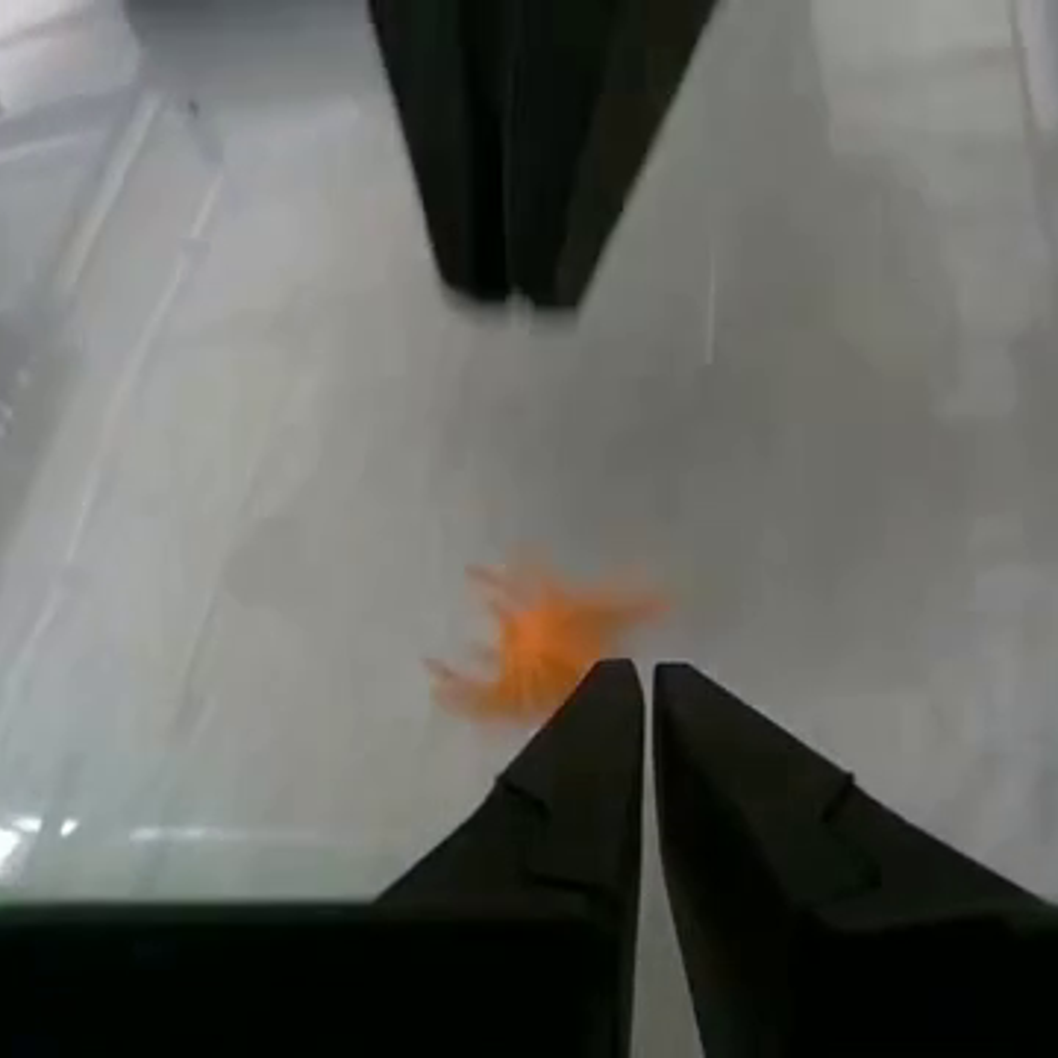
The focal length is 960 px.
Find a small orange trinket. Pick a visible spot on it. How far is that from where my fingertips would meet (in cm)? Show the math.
Where the fingertips would meet: at (649, 704), depth ≈ 11.0 cm
Small orange trinket: at (539, 636), depth ≈ 13.9 cm
Forward = object depth - fingertip depth = 13.9 - 11.0 = 2.9 cm
Right of the fingertips ≈ -1.3 cm
Down from the fingertips ≈ -0.5 cm
Distance = sqrt(forward^2 + right^2 + down^2) = sqrt(2.9^2 + (-1.3)^2 + (-0.5)^2) = 3.2 cm
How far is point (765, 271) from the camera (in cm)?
15.8
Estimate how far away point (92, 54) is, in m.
0.286
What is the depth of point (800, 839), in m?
0.066
